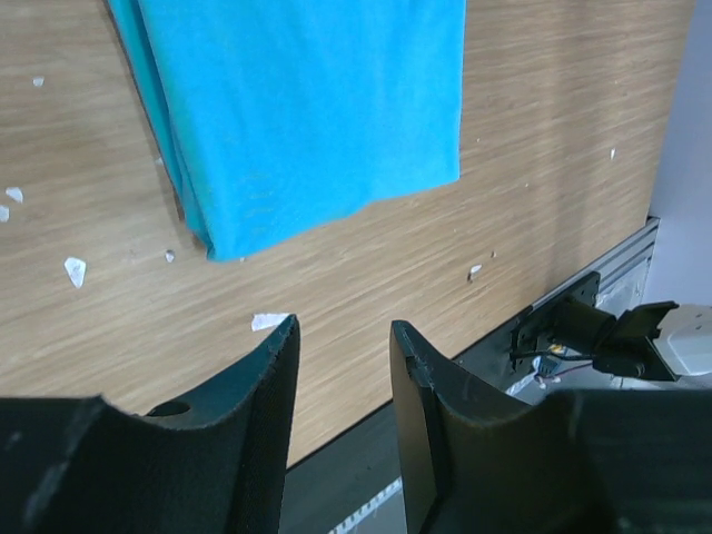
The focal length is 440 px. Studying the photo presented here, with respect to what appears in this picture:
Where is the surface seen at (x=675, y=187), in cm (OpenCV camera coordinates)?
(50.7, -13.1, 68.7)

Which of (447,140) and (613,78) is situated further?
(613,78)

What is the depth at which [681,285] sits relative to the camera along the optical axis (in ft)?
2.437

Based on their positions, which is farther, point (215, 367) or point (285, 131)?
point (215, 367)

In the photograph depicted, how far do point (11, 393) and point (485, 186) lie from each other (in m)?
0.382

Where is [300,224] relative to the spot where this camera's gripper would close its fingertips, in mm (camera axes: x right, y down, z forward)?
(-30, -45, 114)

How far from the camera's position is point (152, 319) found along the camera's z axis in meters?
0.256

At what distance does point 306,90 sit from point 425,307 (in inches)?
9.41

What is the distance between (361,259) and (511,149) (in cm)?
19.7

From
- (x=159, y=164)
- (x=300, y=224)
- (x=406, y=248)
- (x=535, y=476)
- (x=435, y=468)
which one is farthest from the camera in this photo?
(x=406, y=248)

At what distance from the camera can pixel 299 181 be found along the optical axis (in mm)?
251

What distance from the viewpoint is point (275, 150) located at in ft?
0.776

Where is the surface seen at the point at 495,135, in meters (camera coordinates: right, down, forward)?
(0.127, -0.123, 0.398)

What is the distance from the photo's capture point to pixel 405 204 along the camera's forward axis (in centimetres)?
35.5

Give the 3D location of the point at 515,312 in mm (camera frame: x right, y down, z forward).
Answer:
(192, 52, 529)

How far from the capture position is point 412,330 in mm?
129

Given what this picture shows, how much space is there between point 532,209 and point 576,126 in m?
0.106

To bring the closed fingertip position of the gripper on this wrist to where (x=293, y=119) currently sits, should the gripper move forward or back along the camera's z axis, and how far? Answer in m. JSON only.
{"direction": "forward", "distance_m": 0.089}

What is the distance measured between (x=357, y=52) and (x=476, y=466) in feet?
0.824

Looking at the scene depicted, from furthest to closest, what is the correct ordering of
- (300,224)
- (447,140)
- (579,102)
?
(579,102), (447,140), (300,224)

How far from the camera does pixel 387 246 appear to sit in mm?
358

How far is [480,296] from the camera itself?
46.7 centimetres

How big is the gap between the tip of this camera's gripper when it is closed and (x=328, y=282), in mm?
183

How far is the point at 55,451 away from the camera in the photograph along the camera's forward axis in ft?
0.102

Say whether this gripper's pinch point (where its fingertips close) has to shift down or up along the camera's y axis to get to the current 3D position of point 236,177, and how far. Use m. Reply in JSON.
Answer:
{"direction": "up", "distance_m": 0.067}

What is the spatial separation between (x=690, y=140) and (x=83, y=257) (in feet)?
2.573

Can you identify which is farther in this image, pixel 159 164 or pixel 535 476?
pixel 159 164
